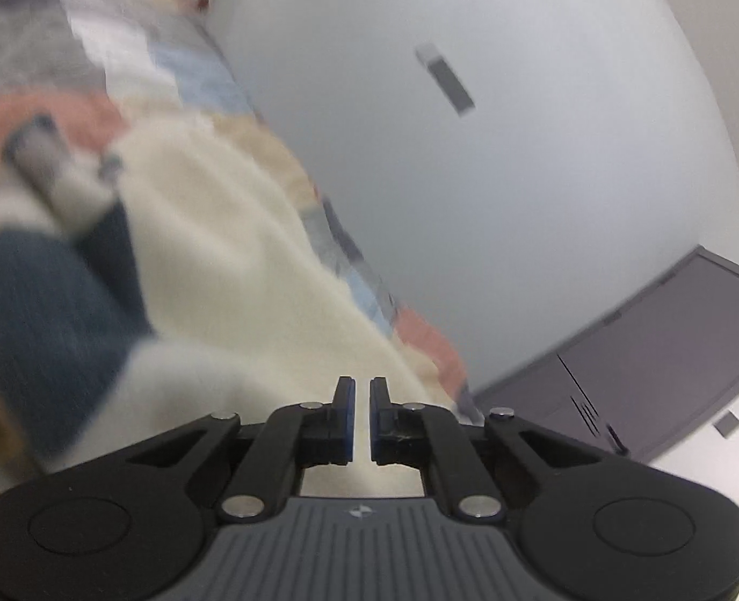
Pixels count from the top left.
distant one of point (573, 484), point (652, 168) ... Point (652, 168)
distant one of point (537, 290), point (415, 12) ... Point (537, 290)
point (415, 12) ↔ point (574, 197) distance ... 1.10 meters
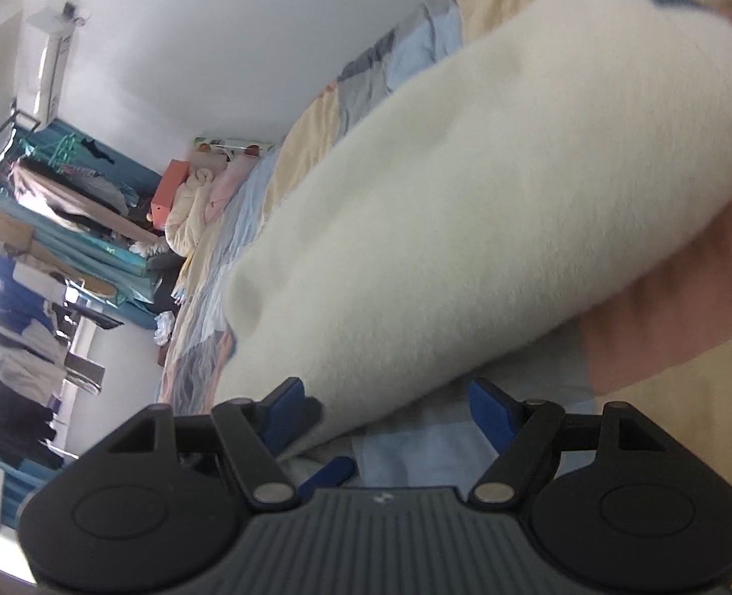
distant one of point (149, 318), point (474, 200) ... Point (149, 318)
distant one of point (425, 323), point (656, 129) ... Point (425, 323)
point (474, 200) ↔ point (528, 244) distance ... 0.04 meters
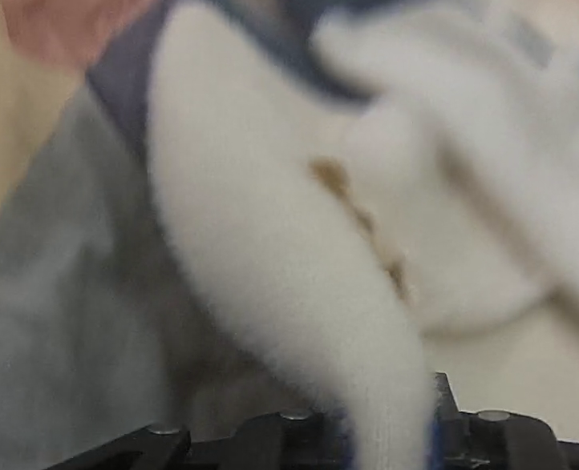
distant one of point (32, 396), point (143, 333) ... Point (143, 333)
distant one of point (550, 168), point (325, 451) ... Point (550, 168)
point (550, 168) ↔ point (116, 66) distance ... 0.25 meters
